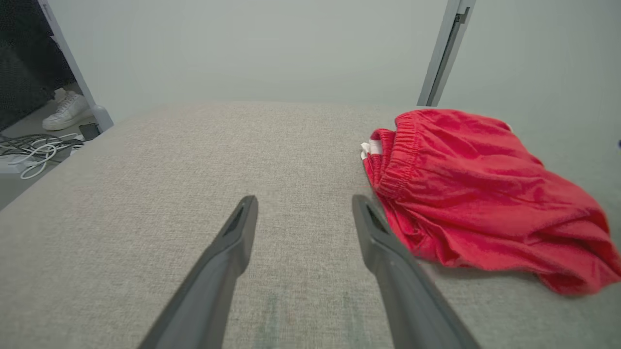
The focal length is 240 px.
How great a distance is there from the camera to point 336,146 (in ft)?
0.900

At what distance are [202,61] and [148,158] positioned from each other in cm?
43.5

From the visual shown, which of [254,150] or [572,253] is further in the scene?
[254,150]

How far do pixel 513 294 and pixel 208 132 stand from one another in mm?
331

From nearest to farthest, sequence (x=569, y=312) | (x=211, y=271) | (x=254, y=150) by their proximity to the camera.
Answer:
(x=211, y=271)
(x=569, y=312)
(x=254, y=150)

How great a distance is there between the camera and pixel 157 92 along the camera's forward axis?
65.2cm

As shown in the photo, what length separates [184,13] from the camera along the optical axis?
1.743 feet

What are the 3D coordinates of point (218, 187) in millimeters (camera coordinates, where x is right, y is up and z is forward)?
(-83, -17, 221)

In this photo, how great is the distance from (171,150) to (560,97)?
94.3 cm

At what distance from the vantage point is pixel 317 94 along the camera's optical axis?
0.647m

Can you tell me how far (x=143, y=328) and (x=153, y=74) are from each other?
0.674m

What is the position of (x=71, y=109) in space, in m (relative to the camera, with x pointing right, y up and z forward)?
(-1.145, 0.290, 1.101)

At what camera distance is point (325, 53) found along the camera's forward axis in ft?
1.909

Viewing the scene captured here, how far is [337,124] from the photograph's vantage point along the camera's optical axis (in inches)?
12.71

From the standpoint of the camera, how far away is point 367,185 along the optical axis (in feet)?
0.726

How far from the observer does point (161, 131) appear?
0.315m

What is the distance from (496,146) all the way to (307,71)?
1.651ft

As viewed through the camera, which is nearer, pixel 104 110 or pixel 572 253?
pixel 572 253

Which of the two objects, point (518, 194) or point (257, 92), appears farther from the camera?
point (257, 92)

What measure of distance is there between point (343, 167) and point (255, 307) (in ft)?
0.478

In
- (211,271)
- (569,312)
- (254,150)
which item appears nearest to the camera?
(211,271)

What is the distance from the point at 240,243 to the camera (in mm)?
79

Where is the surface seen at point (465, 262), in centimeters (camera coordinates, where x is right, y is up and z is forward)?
(9.3, -5.6, 14.0)
